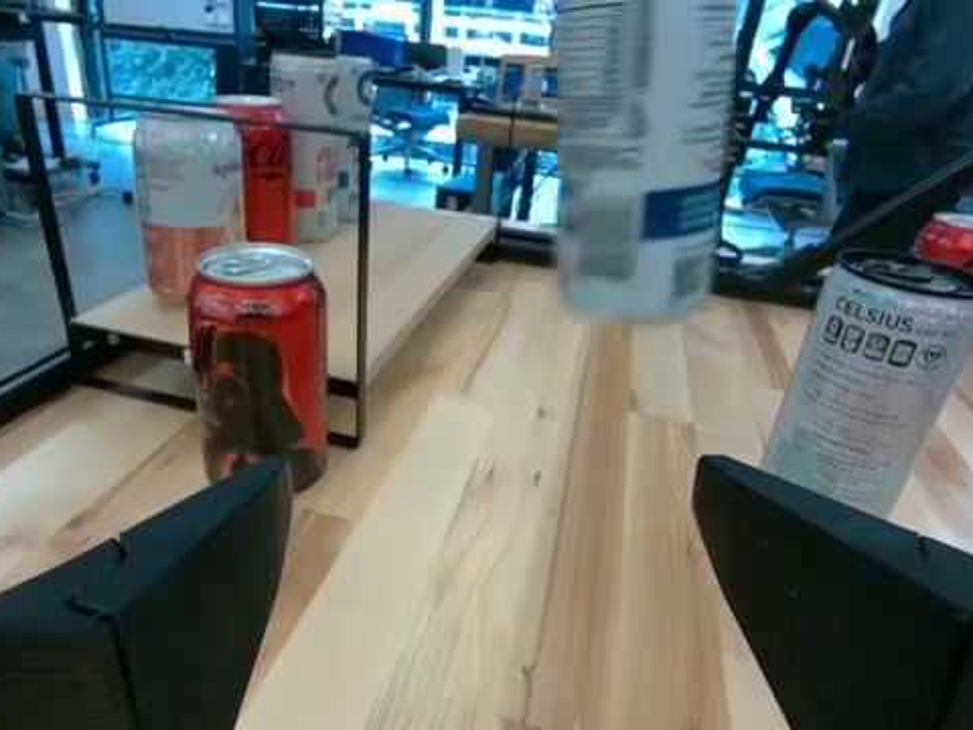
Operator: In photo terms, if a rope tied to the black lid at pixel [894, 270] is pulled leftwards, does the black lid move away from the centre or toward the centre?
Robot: toward the centre
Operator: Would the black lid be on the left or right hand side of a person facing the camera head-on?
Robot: left
